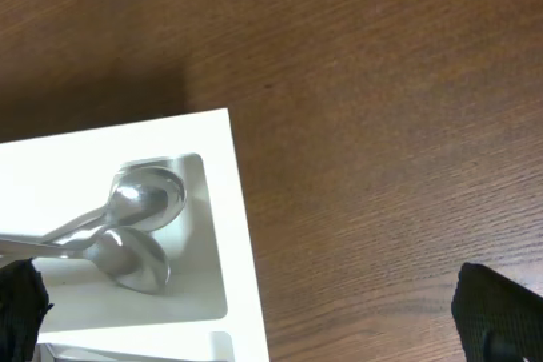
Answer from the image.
range to the spoon at 122,249 (m)	0.278
tool tip to the utensil at 146,205 along axis (m)	0.155
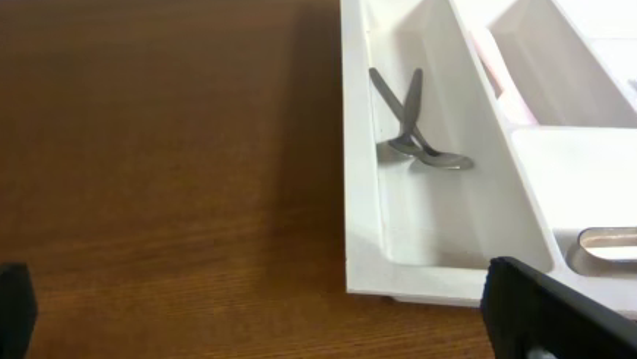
range to the tray at 585,166 (m)	0.281
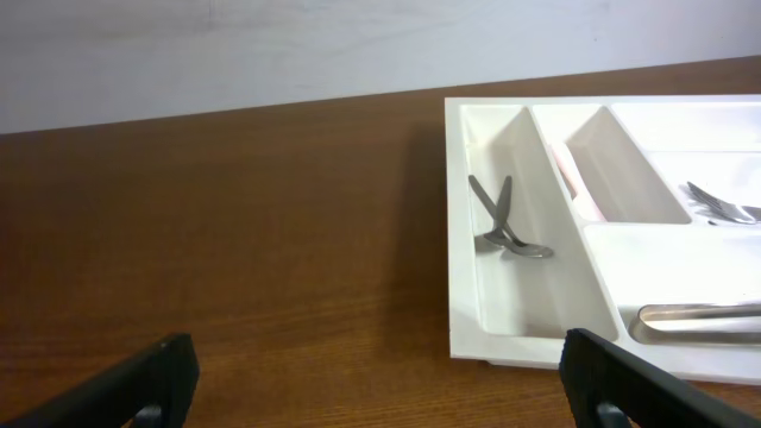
range to the utensil at 725,208 (m)	0.345
